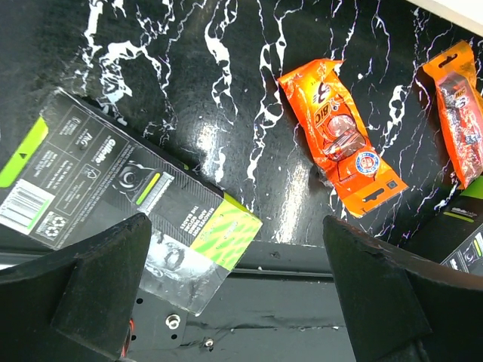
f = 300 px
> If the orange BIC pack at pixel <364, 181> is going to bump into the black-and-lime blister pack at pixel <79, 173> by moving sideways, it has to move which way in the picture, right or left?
Left
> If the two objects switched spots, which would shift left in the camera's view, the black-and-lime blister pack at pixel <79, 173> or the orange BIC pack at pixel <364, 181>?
The orange BIC pack
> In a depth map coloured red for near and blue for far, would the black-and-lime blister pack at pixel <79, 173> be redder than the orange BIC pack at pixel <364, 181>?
Yes
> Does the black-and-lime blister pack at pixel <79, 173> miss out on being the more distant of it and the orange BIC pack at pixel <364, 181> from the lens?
Yes
